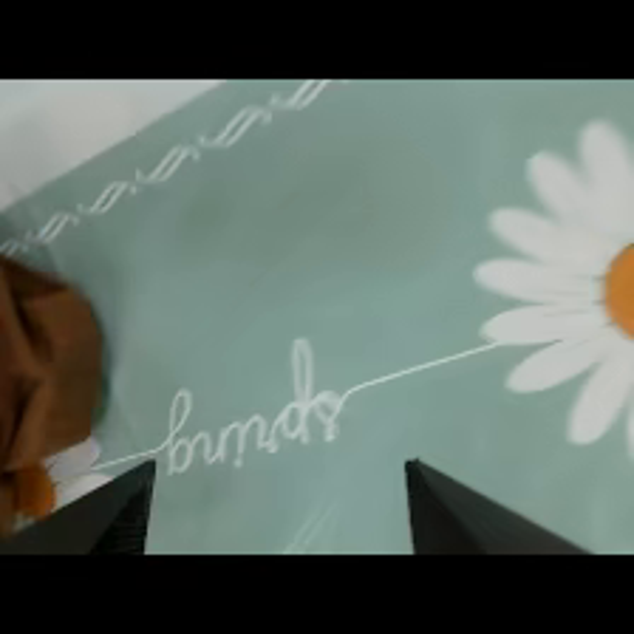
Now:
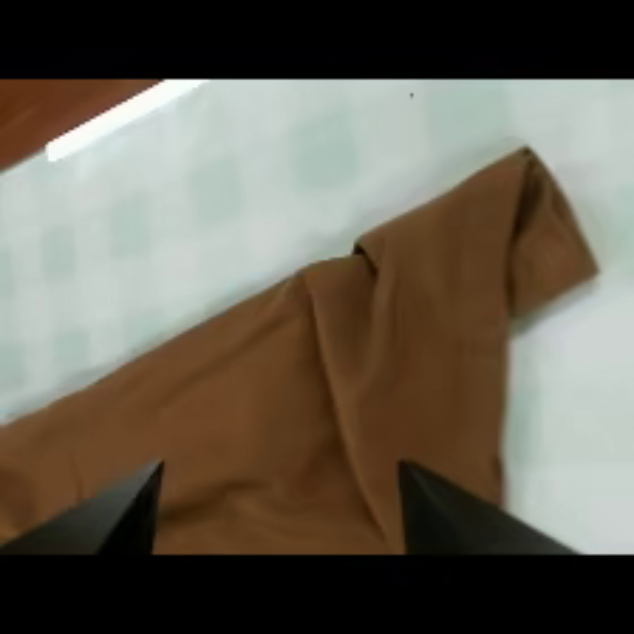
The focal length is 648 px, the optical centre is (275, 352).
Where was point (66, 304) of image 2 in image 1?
out of view
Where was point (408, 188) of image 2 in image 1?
out of view
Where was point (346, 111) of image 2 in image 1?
out of view
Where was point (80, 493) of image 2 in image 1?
out of view
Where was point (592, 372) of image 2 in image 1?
out of view
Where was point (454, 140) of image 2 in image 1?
out of view
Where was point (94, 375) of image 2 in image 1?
out of view
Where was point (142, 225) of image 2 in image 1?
out of view
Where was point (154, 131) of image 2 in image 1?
out of view
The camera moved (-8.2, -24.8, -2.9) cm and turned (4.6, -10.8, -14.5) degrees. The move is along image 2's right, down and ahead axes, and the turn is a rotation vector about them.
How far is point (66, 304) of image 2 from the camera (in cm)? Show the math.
Same point in image 1: out of view, so can't triangulate
Estimated depth ≈ 48.8 cm
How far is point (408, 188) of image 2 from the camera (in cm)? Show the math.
Same point in image 1: out of view, so can't triangulate
Estimated depth ≈ 33.0 cm
